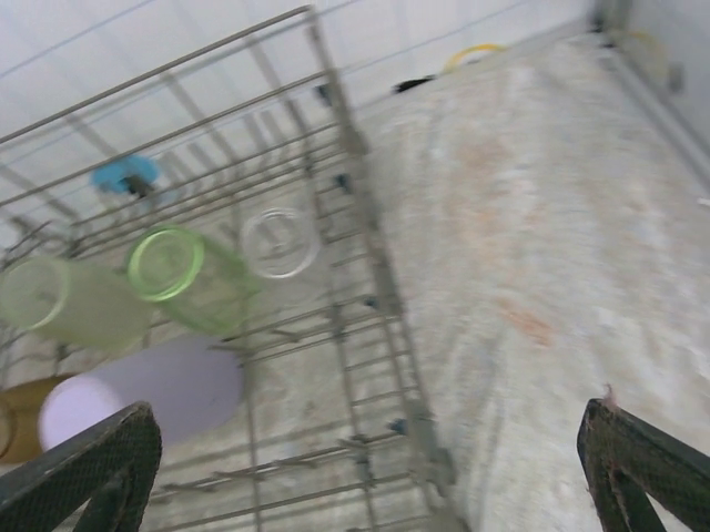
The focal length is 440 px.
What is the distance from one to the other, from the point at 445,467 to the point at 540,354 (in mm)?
118

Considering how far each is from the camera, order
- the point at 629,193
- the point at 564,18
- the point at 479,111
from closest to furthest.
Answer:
the point at 629,193 → the point at 479,111 → the point at 564,18

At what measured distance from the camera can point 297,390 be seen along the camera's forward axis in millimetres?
397

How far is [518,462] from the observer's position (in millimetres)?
323

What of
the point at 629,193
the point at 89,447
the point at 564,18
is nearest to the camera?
the point at 89,447

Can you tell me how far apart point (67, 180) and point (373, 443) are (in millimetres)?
502

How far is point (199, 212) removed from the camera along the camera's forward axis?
533 millimetres

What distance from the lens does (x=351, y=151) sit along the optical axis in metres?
0.480

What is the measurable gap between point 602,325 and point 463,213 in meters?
0.159

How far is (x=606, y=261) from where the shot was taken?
36.9cm

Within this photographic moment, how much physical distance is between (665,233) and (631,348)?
10.8 centimetres

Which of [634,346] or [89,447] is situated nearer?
[89,447]

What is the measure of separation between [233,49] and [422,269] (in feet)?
1.014

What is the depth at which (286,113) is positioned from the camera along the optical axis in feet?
1.738

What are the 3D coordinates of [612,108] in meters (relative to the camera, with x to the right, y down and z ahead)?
(0.255, -0.160, 0.432)

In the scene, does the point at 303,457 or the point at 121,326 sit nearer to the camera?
the point at 303,457

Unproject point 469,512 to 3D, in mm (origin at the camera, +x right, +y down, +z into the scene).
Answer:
(82, 182, 317)

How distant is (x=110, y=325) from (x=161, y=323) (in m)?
0.067

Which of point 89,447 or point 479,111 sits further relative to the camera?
point 479,111

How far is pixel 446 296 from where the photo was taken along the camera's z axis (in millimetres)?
396

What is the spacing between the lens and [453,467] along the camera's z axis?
333mm

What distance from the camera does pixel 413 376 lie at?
0.373 meters

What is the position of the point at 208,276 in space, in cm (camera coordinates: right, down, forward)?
(-11.8, 0.8, 33.8)
